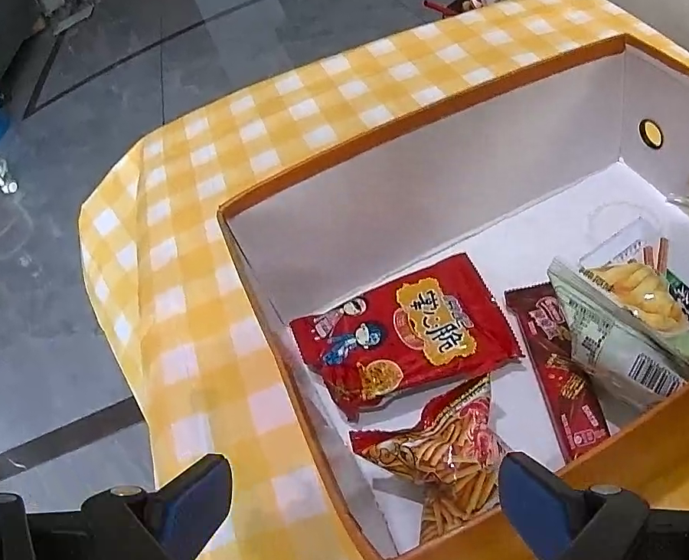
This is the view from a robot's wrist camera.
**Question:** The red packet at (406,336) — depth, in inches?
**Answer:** 12.9 inches.

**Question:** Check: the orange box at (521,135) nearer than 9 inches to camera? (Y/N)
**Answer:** N.

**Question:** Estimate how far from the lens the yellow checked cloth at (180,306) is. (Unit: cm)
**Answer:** 43.3 centimetres.

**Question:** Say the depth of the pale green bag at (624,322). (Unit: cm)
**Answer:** 24.9 centimetres.

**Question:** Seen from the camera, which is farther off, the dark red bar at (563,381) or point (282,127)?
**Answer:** Point (282,127).

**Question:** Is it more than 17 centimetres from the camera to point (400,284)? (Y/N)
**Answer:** Y.

